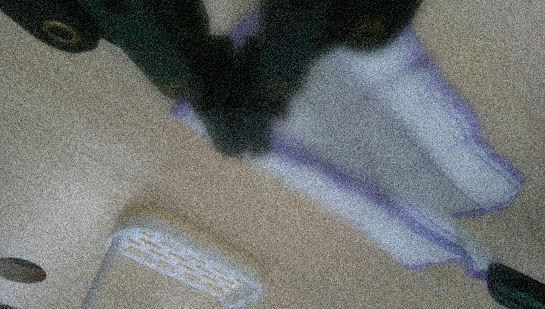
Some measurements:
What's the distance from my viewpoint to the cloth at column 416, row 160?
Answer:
The cloth at column 416, row 160 sits about 22.9 centimeters away.
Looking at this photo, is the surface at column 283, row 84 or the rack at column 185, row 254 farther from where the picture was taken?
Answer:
The rack at column 185, row 254 is the farther one.
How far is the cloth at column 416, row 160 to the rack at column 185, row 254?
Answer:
Close to 22.7 centimeters.
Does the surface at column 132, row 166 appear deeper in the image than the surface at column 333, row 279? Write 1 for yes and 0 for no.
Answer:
0
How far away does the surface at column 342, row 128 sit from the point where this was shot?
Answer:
Approximately 20.2 centimeters.
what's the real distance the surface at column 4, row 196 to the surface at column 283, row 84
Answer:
It comes to 28.6 centimeters.
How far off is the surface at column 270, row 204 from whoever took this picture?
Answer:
Close to 25.4 centimeters.
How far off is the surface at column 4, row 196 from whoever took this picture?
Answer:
Roughly 23.3 centimeters.
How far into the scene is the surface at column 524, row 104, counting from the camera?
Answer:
The depth is 20.7 centimeters.
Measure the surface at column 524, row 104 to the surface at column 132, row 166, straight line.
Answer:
Approximately 30.4 centimeters.
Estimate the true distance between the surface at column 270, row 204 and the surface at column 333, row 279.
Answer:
Approximately 15.1 centimeters.
